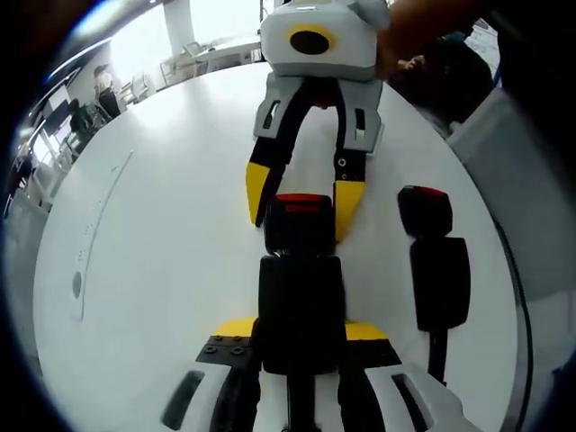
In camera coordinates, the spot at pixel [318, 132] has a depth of 22 cm.
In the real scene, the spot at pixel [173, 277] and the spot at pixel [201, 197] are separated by 8 cm, point to point.
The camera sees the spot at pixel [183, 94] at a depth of 34 cm.
